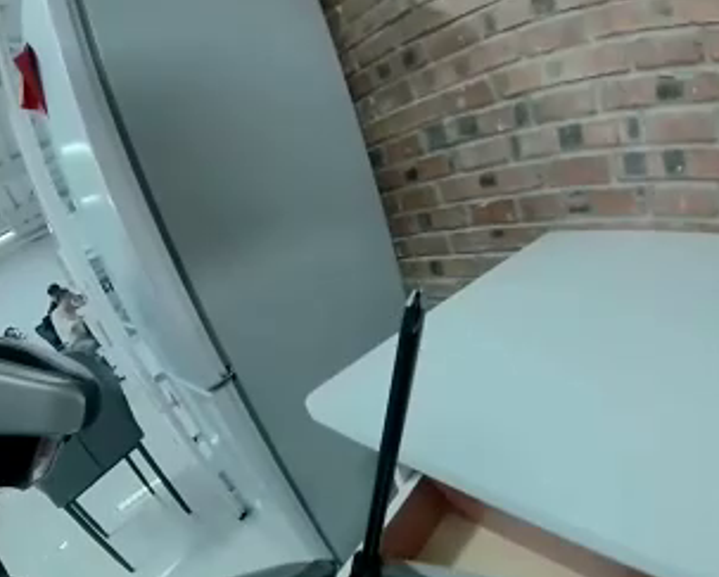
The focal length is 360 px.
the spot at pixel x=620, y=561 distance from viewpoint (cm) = 11.3
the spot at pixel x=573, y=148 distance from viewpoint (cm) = 60.0
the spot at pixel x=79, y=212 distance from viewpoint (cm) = 77.4
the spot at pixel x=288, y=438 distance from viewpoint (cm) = 68.5
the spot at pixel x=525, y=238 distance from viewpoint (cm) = 72.8
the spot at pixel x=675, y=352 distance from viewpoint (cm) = 23.9
